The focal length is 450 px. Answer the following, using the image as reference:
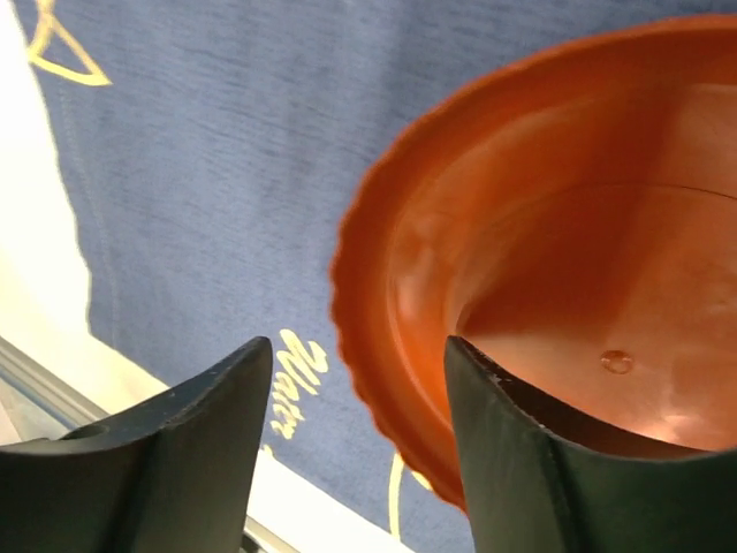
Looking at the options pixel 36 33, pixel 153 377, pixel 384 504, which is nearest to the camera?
pixel 36 33

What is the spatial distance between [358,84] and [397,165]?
2.5 centimetres

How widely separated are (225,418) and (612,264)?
99 millimetres

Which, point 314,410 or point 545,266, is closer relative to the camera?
point 545,266

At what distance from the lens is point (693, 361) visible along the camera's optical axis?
11.5cm

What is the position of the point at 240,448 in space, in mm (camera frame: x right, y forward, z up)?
(-31, 110, -41)

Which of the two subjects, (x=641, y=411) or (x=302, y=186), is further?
(x=302, y=186)

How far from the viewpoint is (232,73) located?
5.62 inches

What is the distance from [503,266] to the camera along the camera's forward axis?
12.9 centimetres

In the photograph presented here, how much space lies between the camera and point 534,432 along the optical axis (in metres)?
0.074

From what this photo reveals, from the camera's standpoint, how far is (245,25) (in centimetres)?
13.2

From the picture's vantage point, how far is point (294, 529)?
0.325 m

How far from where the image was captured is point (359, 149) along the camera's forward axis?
0.441ft

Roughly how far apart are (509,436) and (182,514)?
60mm

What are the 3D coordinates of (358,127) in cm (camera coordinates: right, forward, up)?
(-0.3, 13.1, 4.4)

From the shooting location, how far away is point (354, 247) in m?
0.148

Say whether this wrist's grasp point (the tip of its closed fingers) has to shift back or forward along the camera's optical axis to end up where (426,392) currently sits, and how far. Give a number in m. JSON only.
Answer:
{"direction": "forward", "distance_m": 0.022}

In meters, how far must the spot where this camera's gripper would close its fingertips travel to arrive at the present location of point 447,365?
0.030

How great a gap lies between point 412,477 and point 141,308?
0.574 ft

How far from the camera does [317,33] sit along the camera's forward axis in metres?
0.123

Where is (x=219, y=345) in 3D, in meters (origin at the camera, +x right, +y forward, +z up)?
(-0.078, 0.235, -0.034)

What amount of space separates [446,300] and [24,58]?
0.677ft

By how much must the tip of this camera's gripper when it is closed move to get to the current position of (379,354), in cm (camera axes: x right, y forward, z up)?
(0.8, 1.8, -0.7)

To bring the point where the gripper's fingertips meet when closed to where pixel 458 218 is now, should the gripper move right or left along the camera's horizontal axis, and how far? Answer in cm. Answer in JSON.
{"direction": "right", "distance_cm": 2.9}

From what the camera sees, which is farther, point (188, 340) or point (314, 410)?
point (188, 340)

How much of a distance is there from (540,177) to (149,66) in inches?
5.44

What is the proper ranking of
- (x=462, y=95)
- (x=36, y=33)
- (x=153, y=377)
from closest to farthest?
(x=462, y=95) → (x=36, y=33) → (x=153, y=377)
